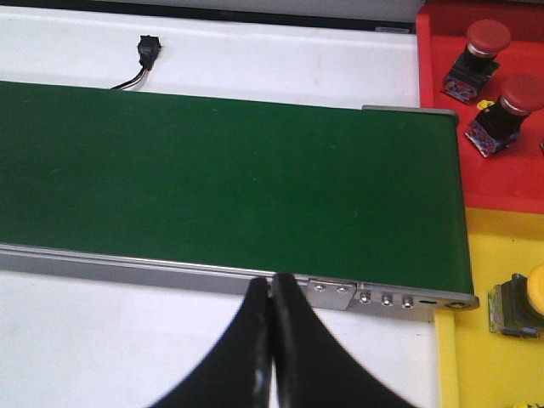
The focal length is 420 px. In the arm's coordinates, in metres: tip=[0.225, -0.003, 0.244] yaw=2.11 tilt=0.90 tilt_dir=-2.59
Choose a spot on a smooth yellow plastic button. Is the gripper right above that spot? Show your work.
Smooth yellow plastic button: pixel (535, 280)
Spot straight below the gripper: (286, 384)
Offset right in the picture ~ 0.164 m
Offset up in the picture ~ 0.058 m
Picture right, in the arm's axes = (cos(yaw), sin(yaw)) = (cos(2.11), sin(2.11)) = (-0.513, 0.858)
Picture up, in the arm's axes = (-sin(yaw), cos(yaw)) = (-0.858, -0.513)
Move = offset right * picture right + offset up * picture up = 0.164 * (-0.513, 0.858) + 0.058 * (-0.858, -0.513) = (-0.134, 0.111) m
Target = tip + move = (0.225, -0.003) + (-0.134, 0.111) = (0.091, 0.108) m
Length of the move = sqrt((-0.134)**2 + 0.111**2) = 0.174 m
Lined up (within 0.02 m)? 0.174 >= 0.02, so no
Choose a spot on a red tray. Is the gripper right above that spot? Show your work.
Red tray: pixel (505, 180)
Spot straight below the gripper: (286, 384)
Offset right in the picture ~ 0.209 m
Offset up in the picture ~ 0.178 m
Picture right, in the arm's axes = (cos(yaw), sin(yaw)) = (cos(2.11), sin(2.11)) = (-0.513, 0.858)
Picture up, in the arm's axes = (-sin(yaw), cos(yaw)) = (-0.858, -0.513)
Move = offset right * picture right + offset up * picture up = 0.209 * (-0.513, 0.858) + 0.178 * (-0.858, -0.513) = (-0.260, 0.088) m
Target = tip + move = (0.225, -0.003) + (-0.260, 0.088) = (-0.035, 0.085) m
Length of the move = sqrt((-0.260)**2 + 0.088**2) = 0.274 m
Lined up (within 0.02 m)? 0.274 >= 0.02, so no
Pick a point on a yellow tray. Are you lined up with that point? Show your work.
Yellow tray: pixel (490, 370)
Spot straight below the gripper: (286, 384)
Offset right in the picture ~ 0.153 m
Offset up in the picture ~ 0.016 m
Picture right, in the arm's axes = (cos(yaw), sin(yaw)) = (cos(2.11), sin(2.11)) = (-0.513, 0.858)
Picture up, in the arm's axes = (-sin(yaw), cos(yaw)) = (-0.858, -0.513)
Move = offset right * picture right + offset up * picture up = 0.153 * (-0.513, 0.858) + 0.016 * (-0.858, -0.513) = (-0.092, 0.123) m
Target = tip + move = (0.225, -0.003) + (-0.092, 0.123) = (0.133, 0.120) m
Length of the move = sqrt((-0.092)**2 + 0.123**2) = 0.154 m
Lined up (within 0.02 m)? 0.154 >= 0.02, so no
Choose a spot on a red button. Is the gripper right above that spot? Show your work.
Red button: pixel (490, 36)
Spot straight below the gripper: (286, 384)
Offset right in the picture ~ 0.191 m
Offset up in the picture ~ 0.280 m
Picture right, in the arm's axes = (cos(yaw), sin(yaw)) = (cos(2.11), sin(2.11)) = (-0.513, 0.858)
Picture up, in the arm's axes = (-sin(yaw), cos(yaw)) = (-0.858, -0.513)
Move = offset right * picture right + offset up * picture up = 0.191 * (-0.513, 0.858) + 0.280 * (-0.858, -0.513) = (-0.338, 0.020) m
Target = tip + move = (0.225, -0.003) + (-0.338, 0.020) = (-0.113, 0.017) m
Length of the move = sqrt((-0.338)**2 + 0.020**2) = 0.339 m
Lined up (within 0.02 m)? 0.339 >= 0.02, so no
